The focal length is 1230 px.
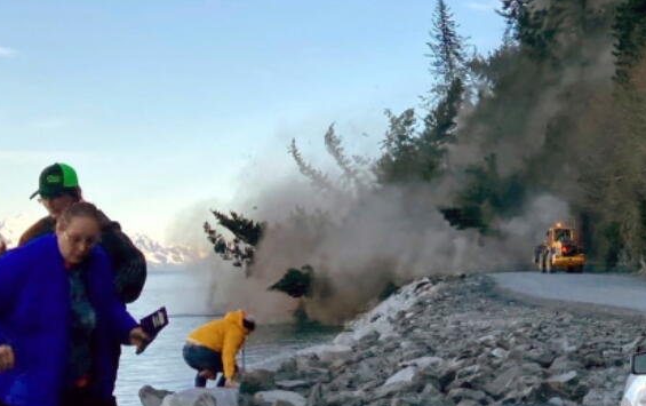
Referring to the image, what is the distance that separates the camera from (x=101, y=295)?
6241 mm

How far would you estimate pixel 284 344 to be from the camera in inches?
1914

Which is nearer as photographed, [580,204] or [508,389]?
[508,389]

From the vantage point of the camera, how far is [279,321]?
77.1m

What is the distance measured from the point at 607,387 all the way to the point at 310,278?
63.0 m

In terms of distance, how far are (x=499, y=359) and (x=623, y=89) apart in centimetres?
3693

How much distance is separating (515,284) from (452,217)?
32306mm

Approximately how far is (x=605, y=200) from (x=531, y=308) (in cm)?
2837

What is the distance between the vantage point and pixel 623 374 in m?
15.9

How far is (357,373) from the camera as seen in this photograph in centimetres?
2220

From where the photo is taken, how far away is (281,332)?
204ft

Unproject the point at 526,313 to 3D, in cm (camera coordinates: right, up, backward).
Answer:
(504, -276, -3038)

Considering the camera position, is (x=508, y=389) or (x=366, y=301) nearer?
(x=508, y=389)

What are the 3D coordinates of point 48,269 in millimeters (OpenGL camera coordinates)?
(-1253, -302, -5899)

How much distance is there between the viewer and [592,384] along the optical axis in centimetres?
1535

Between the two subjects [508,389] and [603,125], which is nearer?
[508,389]

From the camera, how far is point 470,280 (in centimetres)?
5260

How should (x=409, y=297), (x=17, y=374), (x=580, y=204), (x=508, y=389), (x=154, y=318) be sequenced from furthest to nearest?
(x=580, y=204), (x=409, y=297), (x=508, y=389), (x=154, y=318), (x=17, y=374)

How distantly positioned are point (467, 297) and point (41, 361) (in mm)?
36286

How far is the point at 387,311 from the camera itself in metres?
52.4

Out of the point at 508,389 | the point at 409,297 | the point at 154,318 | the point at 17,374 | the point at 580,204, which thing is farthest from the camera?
the point at 580,204

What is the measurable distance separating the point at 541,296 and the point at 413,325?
3946 mm

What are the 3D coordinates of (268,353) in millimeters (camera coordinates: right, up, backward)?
(-1770, -4979, -41490)
